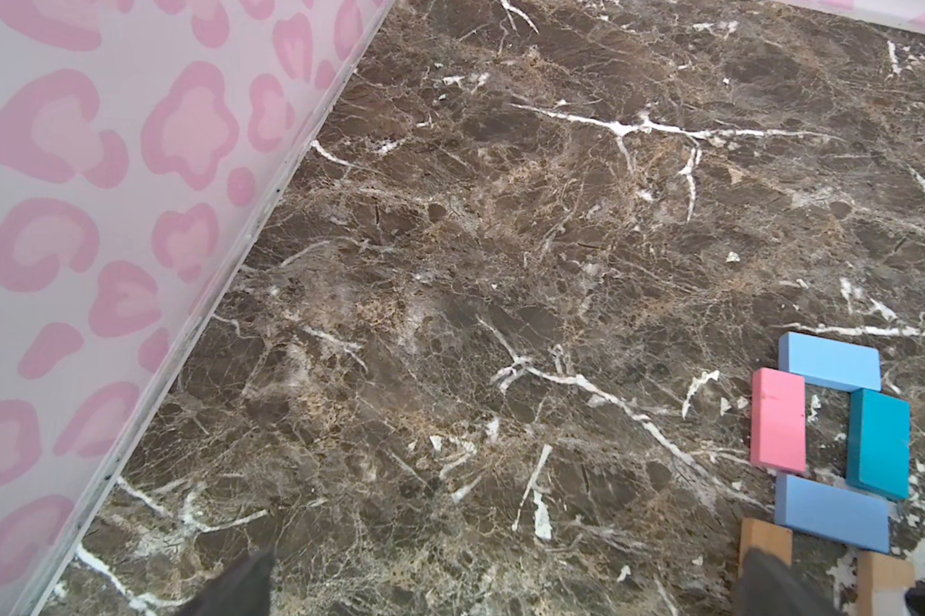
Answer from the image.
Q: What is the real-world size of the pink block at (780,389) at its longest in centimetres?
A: 6.1
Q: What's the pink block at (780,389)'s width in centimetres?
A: 3.5
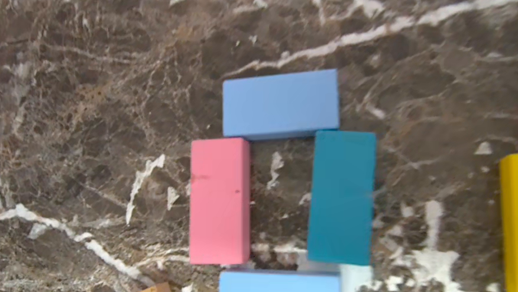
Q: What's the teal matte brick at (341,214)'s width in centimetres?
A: 2.9
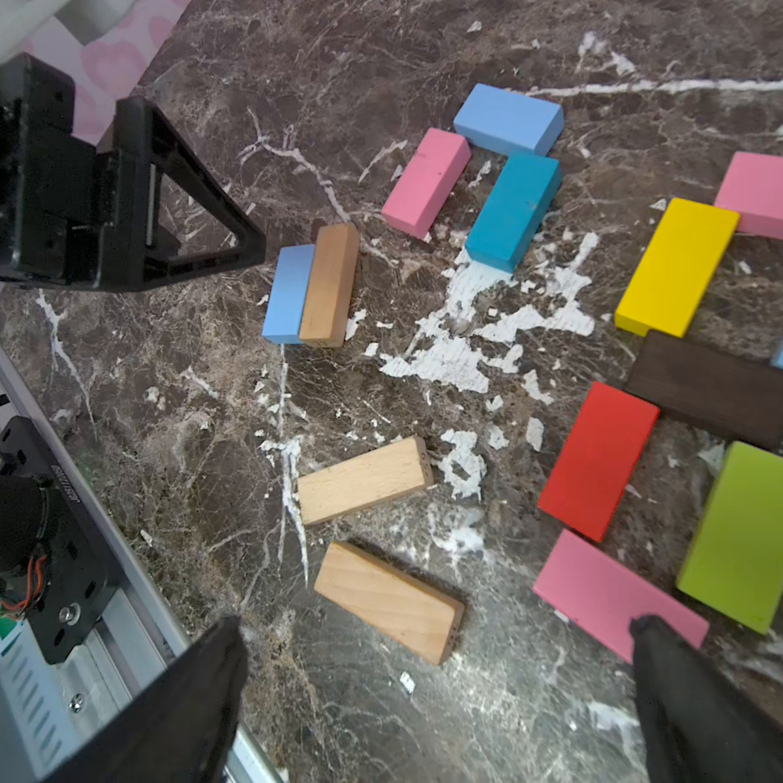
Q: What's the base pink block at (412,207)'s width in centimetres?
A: 3.2
